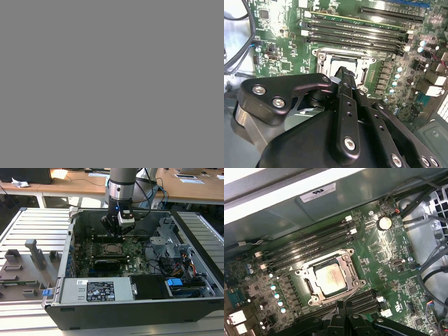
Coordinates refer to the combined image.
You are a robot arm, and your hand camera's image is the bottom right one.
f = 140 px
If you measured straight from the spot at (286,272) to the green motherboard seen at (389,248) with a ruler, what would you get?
about 173 mm

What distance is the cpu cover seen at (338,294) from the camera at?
about 225 mm

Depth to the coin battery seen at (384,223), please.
about 219 mm

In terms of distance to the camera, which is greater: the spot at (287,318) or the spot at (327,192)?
the spot at (287,318)

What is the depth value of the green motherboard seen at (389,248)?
about 229 mm

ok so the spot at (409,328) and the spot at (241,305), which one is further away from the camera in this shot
the spot at (241,305)

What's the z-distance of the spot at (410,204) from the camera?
about 231 mm

